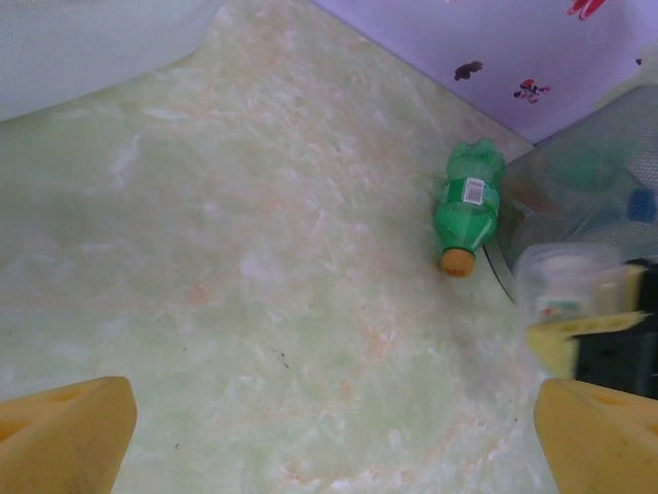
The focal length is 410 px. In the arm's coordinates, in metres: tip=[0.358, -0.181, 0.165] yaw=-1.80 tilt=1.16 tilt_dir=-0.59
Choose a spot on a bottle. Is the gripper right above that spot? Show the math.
Bottle: at (467, 213)
Going straight down, the gripper lands at: (142, 420)
Gap right in the picture ≈ 0.242 m
Gap up in the picture ≈ 0.201 m
Picture right, in the arm's axes = (cos(yaw), sin(yaw)) = (cos(-1.80), sin(-1.80)) = (-0.227, -0.974)
Picture up, in the arm's axes = (-sin(yaw), cos(yaw)) = (0.974, -0.227)
Move = gap right × picture right + gap up × picture up = 0.242 × (-0.227, -0.974) + 0.201 × (0.974, -0.227) = (0.141, -0.281) m
Goal = tip + move = (0.358, -0.181) + (0.141, -0.281) = (0.499, -0.462) m
Distance to move = √(0.141² + (-0.281)²) = 0.314 m
Lined up (within 0.02 m)? 0.314 ≥ 0.02, so no
